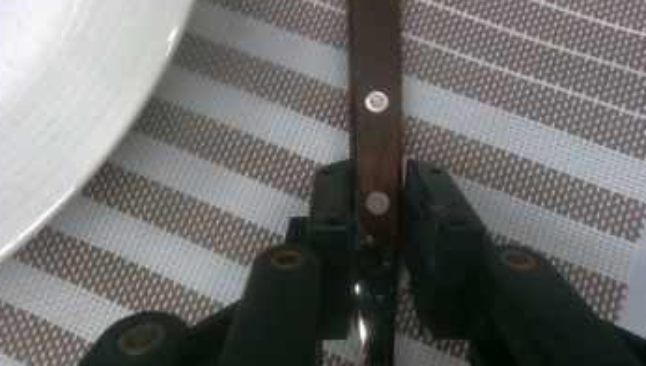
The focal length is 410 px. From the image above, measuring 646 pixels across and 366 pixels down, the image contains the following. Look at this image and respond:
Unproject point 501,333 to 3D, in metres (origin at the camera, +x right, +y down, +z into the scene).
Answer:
(0.026, 0.022, 0.058)

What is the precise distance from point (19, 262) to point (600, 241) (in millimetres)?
158

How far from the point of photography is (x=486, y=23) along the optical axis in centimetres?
11.8

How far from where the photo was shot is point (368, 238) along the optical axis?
8.8 cm

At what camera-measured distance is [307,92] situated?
11.8 centimetres

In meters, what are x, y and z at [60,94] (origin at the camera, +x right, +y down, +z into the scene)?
(-0.059, -0.020, 0.092)

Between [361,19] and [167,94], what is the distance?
62mm

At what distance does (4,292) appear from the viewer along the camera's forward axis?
114 millimetres

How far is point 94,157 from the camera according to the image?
0.266ft

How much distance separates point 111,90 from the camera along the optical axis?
0.284ft

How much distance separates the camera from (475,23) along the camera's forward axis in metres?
0.12

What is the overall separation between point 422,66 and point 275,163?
5.1cm

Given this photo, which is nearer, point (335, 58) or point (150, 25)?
point (150, 25)

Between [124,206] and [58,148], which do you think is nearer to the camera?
[58,148]

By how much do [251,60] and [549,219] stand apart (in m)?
0.10

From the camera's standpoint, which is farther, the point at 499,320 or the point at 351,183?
the point at 351,183

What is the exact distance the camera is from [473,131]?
11.3cm
